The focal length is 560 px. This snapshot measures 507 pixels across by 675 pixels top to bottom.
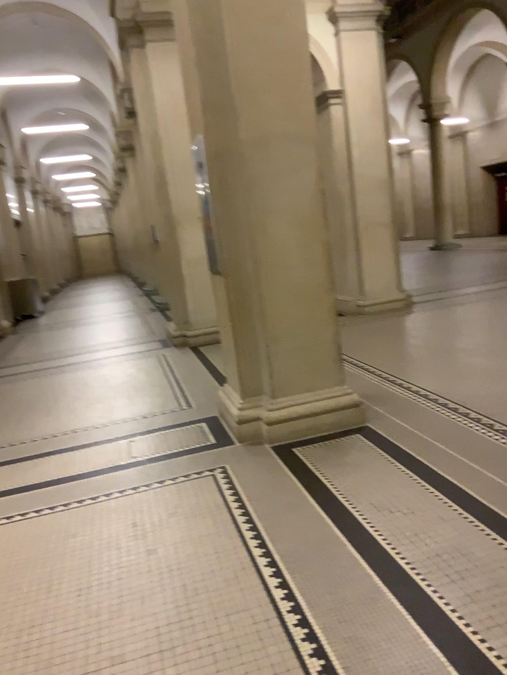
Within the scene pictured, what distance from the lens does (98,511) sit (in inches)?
122

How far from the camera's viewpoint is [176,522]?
288cm

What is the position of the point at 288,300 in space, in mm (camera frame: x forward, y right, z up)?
(3764, 239, 199)

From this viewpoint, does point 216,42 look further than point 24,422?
No

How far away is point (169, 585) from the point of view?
2.35 m

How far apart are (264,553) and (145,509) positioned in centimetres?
86

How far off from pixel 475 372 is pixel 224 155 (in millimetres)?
2679

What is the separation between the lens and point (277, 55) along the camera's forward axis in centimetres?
351

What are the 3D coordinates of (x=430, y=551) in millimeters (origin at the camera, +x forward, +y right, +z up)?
(2338, 744, -924)

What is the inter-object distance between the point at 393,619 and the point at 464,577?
36cm

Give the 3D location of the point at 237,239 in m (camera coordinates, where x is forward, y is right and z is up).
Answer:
(3.74, -0.10, 0.60)

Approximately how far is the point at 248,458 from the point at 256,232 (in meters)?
1.48

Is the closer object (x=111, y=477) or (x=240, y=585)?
(x=240, y=585)

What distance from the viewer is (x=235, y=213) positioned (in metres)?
3.68

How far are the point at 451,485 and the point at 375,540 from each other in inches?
25.1

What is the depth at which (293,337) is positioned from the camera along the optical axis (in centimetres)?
381

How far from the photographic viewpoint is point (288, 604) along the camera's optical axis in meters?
2.14

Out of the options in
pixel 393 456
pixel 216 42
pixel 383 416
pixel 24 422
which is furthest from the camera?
pixel 24 422

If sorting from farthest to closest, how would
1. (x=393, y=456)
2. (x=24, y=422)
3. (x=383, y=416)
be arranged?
(x=24, y=422)
(x=383, y=416)
(x=393, y=456)

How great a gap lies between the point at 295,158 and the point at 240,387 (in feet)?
5.34

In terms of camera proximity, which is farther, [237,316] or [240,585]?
[237,316]

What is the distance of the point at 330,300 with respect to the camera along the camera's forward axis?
152 inches

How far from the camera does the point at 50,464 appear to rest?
3.92 m
